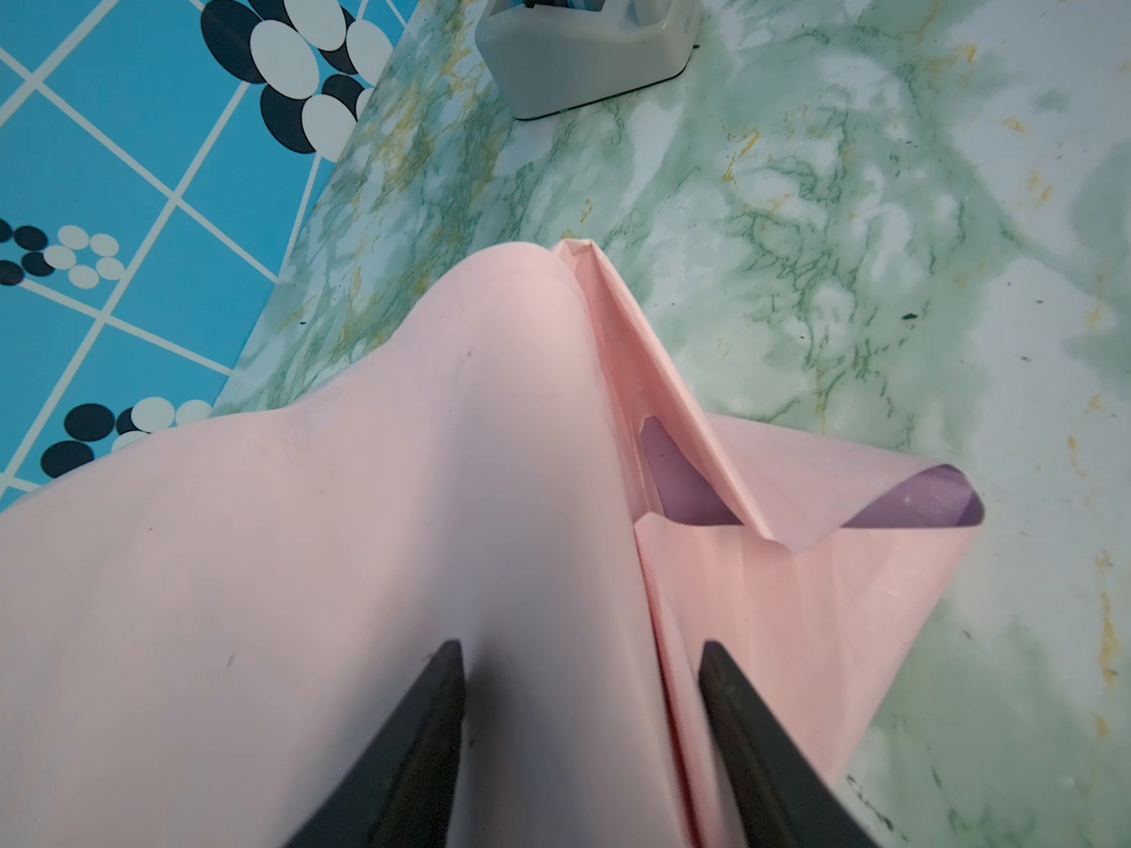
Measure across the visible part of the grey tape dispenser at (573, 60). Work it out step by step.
Real size ≈ 11.4 cm
Edge pixels: (483, 60), (688, 60)
Size in pixels = 688 − 483 = 205 px
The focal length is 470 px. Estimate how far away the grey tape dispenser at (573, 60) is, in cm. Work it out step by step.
Distance from the camera = focal length × real size ÷ size in pixels = 470 × 11.4 ÷ 205 = 26.1 cm
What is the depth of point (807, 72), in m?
0.210
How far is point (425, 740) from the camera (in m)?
0.069
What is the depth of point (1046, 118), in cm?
15.6
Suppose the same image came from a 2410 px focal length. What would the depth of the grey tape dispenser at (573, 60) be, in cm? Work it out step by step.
Distance from the camera = focal length × real size ÷ size in pixels = 2410 × 11.4 ÷ 205 = 134.0 cm
